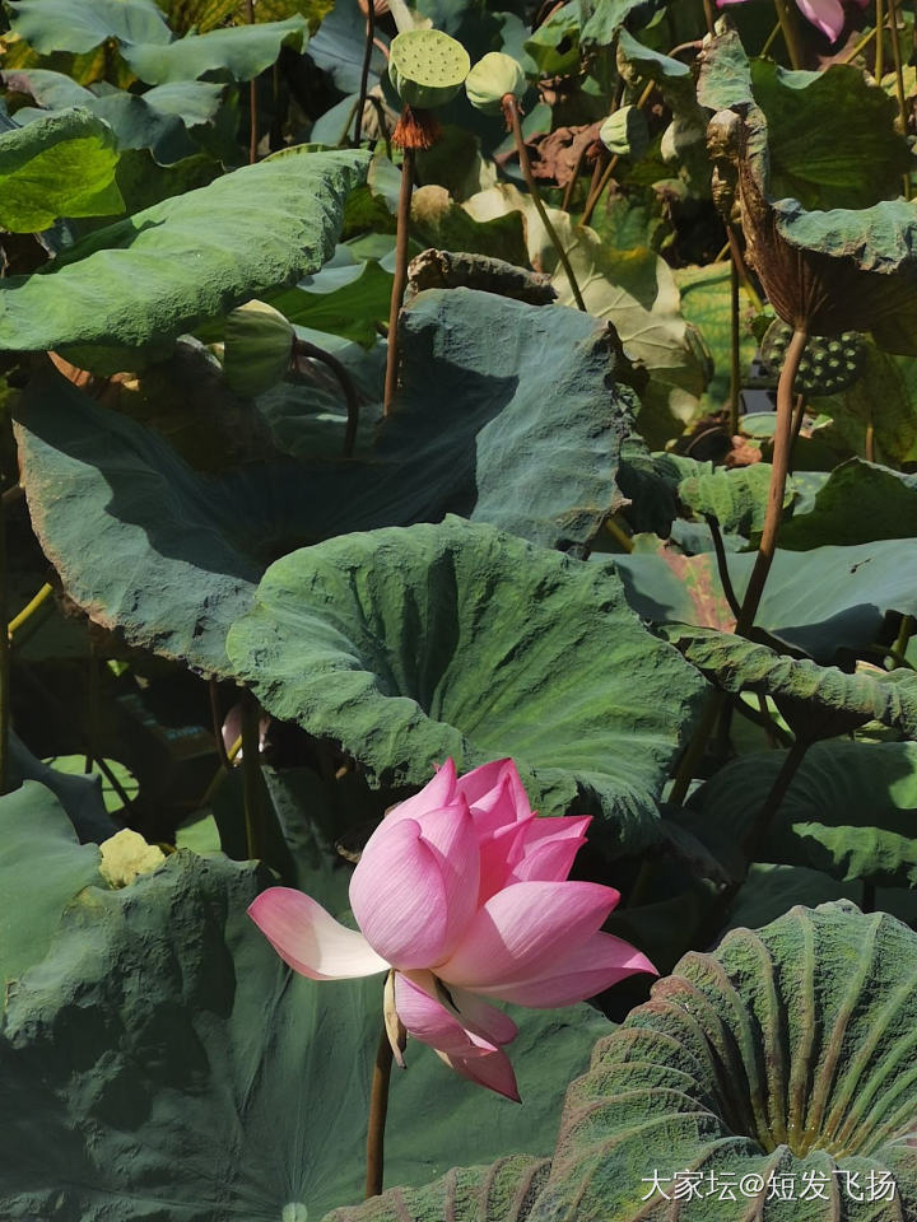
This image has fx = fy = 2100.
[request] Work out which of the curled flower petal at 577,974 and the fan-shaped leaf at 471,667 is closer to the camera.
[reply] the curled flower petal
[request] Can u tell how long the green seed pod at 817,359 is
A rough figure will do.
[reply] 0.1 m
[request] For a 0.023 m opening, is the green stalk at 774,481 narrow enough? Reply YES or NO.
[reply] YES
